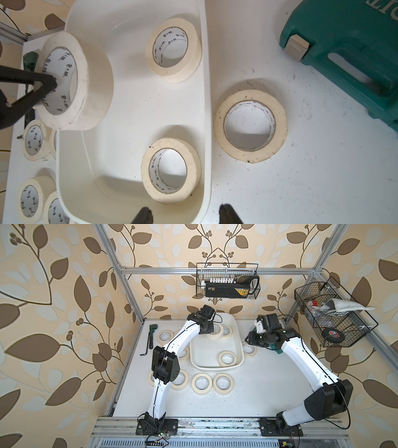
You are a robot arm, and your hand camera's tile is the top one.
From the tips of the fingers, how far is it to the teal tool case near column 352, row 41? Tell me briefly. Measured from the fingertips, the teal tool case near column 352, row 41 is 31.0 centimeters away.
